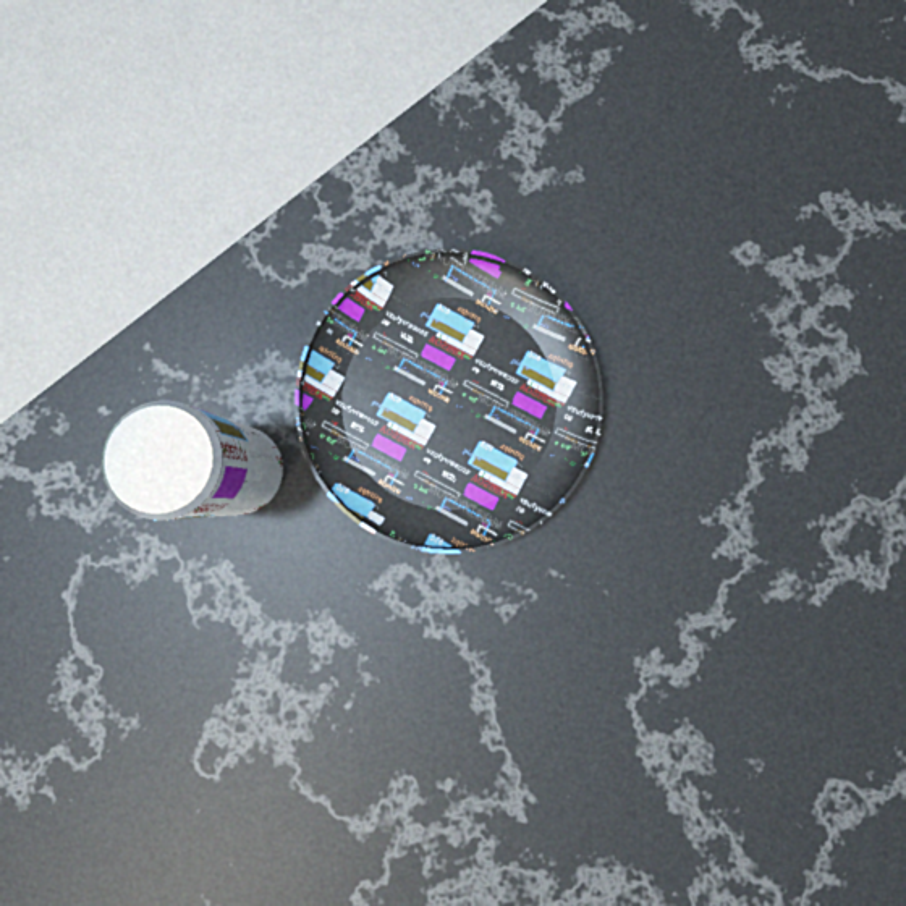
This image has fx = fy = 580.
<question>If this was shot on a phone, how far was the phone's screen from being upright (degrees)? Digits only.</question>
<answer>85</answer>
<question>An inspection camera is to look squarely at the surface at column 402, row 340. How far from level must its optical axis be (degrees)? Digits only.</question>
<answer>90</answer>
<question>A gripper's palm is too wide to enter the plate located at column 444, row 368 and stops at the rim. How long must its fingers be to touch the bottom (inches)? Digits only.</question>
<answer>0.7</answer>
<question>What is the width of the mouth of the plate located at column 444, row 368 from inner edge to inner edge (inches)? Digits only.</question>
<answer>8.6</answer>
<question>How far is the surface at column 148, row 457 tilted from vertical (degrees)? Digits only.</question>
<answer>90</answer>
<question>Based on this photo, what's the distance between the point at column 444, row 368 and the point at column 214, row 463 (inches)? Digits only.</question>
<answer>7.4</answer>
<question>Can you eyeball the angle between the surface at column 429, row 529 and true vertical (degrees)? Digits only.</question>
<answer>63</answer>
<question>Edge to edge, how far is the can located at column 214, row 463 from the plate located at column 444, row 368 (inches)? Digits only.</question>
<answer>0.8</answer>
